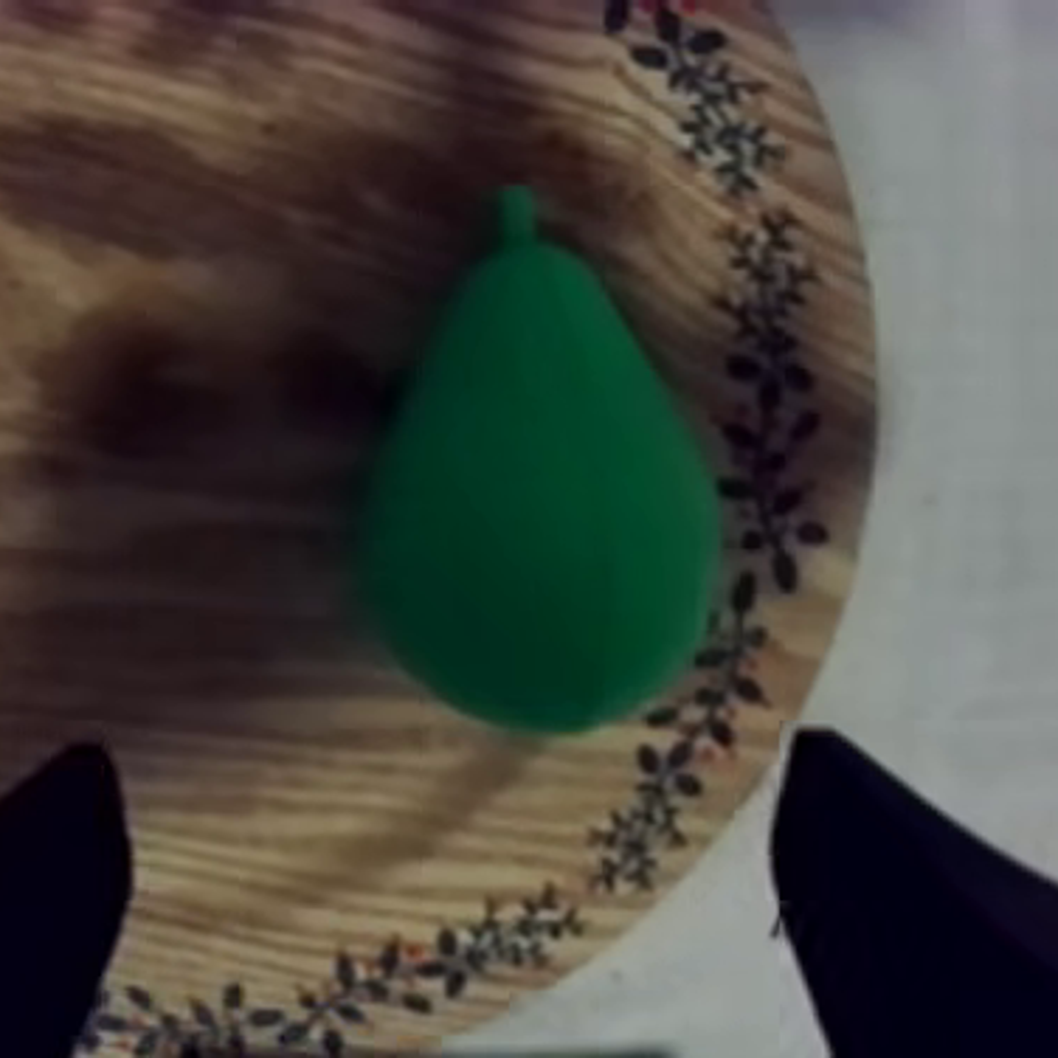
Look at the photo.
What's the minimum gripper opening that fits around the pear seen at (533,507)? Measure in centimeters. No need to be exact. 6 centimeters
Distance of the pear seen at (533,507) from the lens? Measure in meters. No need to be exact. 0.17 meters
